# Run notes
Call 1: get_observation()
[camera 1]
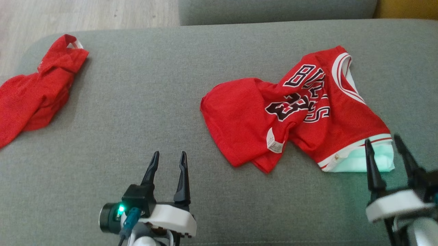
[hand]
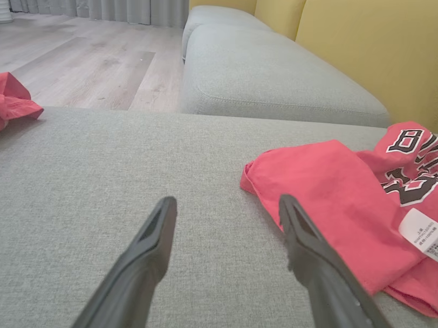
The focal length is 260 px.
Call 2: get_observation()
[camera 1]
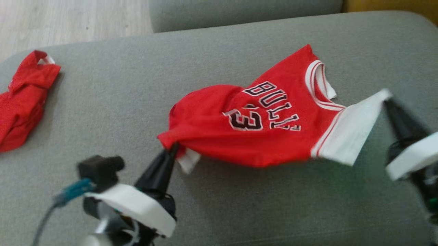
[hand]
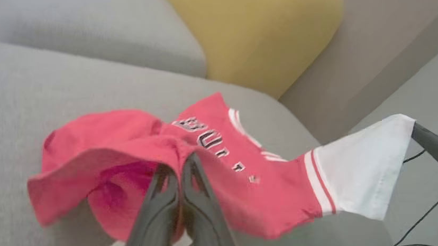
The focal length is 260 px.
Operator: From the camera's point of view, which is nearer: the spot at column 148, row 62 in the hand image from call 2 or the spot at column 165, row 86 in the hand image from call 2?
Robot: The spot at column 165, row 86 in the hand image from call 2 is the nearer one.
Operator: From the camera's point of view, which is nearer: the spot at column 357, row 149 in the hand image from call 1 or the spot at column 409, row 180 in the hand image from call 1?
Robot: Closer: the spot at column 409, row 180 in the hand image from call 1
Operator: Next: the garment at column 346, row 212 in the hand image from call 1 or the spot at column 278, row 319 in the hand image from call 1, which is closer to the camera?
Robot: Should be the spot at column 278, row 319 in the hand image from call 1.
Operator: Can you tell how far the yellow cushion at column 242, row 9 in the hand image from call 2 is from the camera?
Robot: Estimated at 83.3 cm.
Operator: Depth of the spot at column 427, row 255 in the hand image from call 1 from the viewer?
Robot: Depth: 20.3 cm.
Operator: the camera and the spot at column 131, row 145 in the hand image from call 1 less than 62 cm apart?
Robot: Yes
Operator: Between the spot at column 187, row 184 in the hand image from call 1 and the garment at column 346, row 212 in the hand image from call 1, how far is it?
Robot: roughly 15.6 cm
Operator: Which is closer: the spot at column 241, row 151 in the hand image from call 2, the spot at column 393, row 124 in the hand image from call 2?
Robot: The spot at column 393, row 124 in the hand image from call 2 is closer to the camera.
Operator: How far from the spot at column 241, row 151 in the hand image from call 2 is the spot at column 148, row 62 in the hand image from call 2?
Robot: Around 43.4 cm.
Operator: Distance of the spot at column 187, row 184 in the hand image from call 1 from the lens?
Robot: Somewhere near 27.3 cm.
